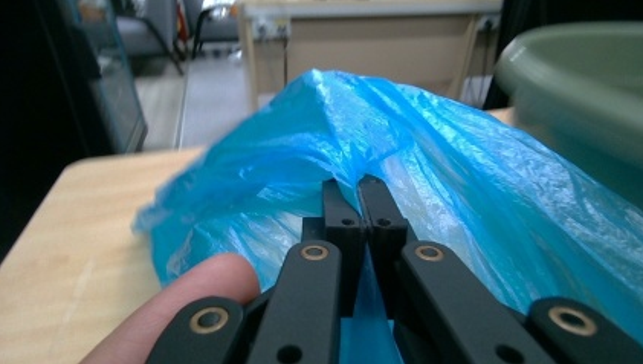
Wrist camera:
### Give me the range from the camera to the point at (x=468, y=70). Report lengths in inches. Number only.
75.4

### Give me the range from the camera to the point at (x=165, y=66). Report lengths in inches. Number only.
126.0

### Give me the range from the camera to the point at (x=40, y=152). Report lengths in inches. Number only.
42.5

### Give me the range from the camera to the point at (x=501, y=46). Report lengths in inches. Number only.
56.6

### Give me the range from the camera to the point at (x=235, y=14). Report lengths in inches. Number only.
128.6

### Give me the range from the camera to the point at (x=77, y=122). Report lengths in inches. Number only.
44.1

